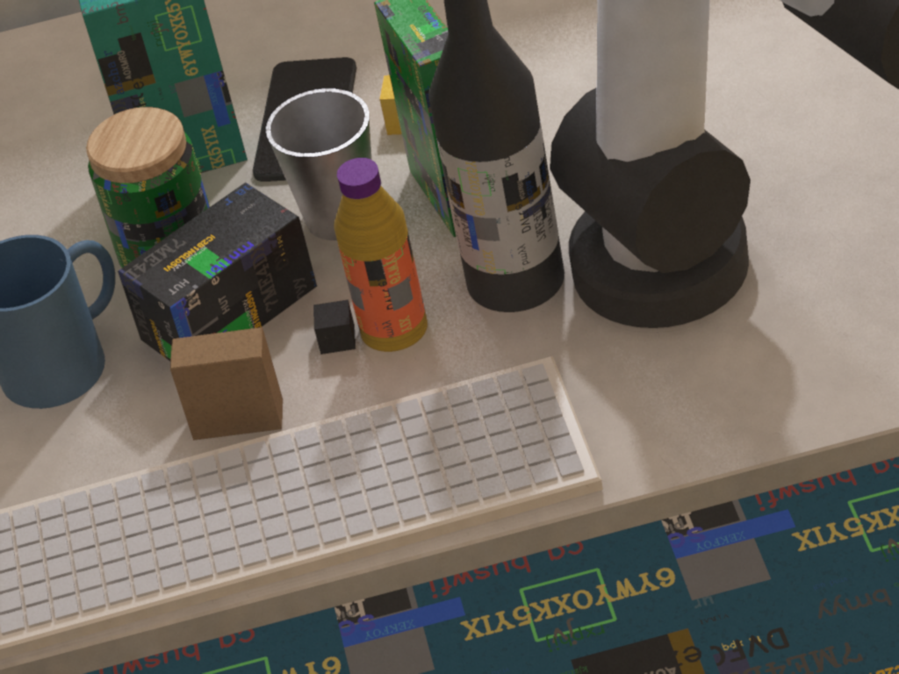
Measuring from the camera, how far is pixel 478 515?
1.69 m

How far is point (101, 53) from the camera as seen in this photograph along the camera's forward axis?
6.277 ft

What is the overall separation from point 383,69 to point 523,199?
13.82 inches

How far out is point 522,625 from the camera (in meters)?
2.73

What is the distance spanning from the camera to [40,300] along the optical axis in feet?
5.83

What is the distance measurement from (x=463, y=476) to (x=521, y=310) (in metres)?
0.18

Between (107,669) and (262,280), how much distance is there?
105.0cm

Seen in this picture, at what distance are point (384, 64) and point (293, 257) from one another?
28.8 cm

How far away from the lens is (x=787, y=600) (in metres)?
2.70

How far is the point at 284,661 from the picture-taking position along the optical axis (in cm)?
274.7

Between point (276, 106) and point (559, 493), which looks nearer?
point (559, 493)

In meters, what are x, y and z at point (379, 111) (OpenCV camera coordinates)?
(-0.058, -0.189, 2.039)

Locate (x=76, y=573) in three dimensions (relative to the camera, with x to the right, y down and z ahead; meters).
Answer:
(-0.259, 0.164, 1.697)

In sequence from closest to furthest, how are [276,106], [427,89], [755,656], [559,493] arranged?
[559,493] → [427,89] → [276,106] → [755,656]

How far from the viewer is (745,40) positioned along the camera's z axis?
2.03m

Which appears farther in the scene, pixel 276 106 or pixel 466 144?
pixel 276 106

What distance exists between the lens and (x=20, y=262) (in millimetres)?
1846
